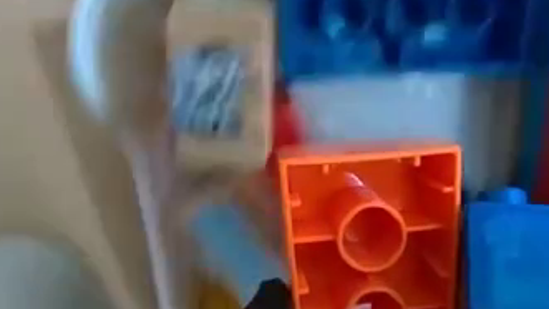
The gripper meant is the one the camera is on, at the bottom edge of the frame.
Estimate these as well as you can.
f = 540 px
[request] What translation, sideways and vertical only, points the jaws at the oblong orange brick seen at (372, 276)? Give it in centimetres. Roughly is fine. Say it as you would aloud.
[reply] Left by zero centimetres, up by one centimetre
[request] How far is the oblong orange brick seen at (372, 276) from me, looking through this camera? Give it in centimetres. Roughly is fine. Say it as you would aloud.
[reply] Ten centimetres
